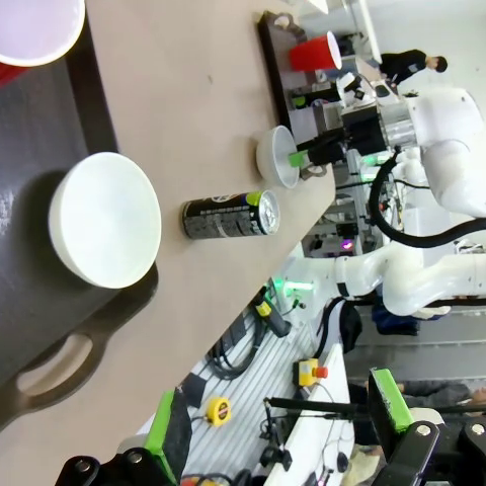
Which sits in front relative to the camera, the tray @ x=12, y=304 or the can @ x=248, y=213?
tray

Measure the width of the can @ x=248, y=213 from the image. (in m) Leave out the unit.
0.047

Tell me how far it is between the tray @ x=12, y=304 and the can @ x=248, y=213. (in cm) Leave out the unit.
25.8

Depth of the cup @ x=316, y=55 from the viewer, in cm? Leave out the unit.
74.6

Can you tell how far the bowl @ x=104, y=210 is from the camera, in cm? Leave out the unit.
30.6

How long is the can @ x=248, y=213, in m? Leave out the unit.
0.120

